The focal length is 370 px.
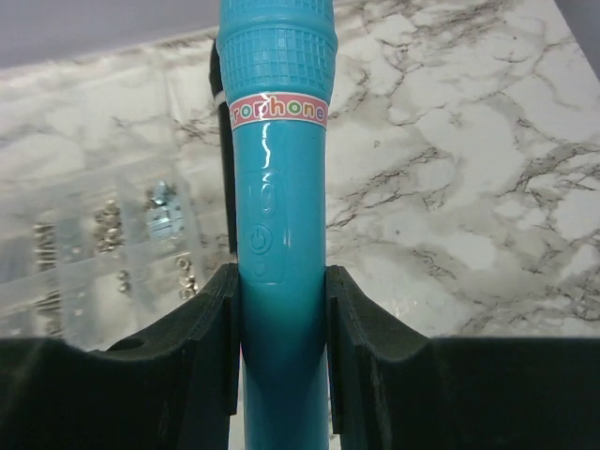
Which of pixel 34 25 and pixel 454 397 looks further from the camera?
pixel 34 25

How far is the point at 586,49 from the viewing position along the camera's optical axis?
1.174 feet

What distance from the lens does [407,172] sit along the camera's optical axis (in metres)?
0.32

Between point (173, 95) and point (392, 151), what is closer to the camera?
point (392, 151)

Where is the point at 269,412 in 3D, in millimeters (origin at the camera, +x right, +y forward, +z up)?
(-11, 126, -64)

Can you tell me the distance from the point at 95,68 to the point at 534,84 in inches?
17.14

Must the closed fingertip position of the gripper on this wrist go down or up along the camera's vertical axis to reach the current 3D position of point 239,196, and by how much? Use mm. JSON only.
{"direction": "up", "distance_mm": 30}

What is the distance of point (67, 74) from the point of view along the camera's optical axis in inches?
14.72

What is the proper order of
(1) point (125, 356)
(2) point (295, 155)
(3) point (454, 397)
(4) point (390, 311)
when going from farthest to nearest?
(4) point (390, 311) > (2) point (295, 155) > (1) point (125, 356) > (3) point (454, 397)

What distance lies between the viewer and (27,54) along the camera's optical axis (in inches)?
14.72

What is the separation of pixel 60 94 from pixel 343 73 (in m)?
0.28

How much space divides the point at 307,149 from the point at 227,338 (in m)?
0.07

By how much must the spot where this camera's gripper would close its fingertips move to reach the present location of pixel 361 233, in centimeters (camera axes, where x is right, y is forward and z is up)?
(5.6, 16.1, 1.4)

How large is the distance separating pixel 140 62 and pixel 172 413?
1.308ft

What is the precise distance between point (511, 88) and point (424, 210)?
15.3cm

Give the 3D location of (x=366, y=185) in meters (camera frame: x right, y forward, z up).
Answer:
(0.056, 0.323, 0.037)

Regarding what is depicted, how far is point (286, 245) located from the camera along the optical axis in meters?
0.12

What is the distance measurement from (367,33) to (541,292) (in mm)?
290

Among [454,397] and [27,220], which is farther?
[27,220]

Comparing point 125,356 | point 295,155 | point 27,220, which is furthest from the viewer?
point 27,220

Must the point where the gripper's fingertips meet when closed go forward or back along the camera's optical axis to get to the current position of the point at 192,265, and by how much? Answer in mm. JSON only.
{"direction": "forward", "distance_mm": 151}

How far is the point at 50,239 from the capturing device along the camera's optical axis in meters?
0.31

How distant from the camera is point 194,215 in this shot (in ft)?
1.04

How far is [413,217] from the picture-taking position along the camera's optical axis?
31.2 centimetres

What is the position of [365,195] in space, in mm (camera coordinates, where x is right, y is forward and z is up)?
(54, 320, 27)

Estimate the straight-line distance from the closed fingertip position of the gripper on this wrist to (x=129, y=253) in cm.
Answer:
20.1

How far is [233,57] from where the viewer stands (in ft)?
0.41
